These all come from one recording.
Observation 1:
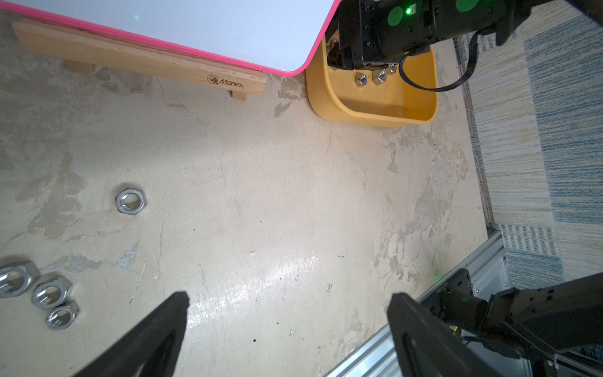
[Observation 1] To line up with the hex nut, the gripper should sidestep left.
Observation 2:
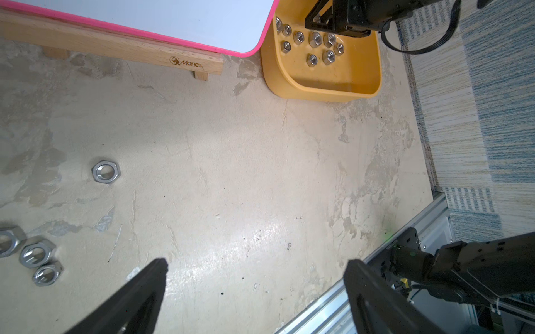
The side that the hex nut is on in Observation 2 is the left.
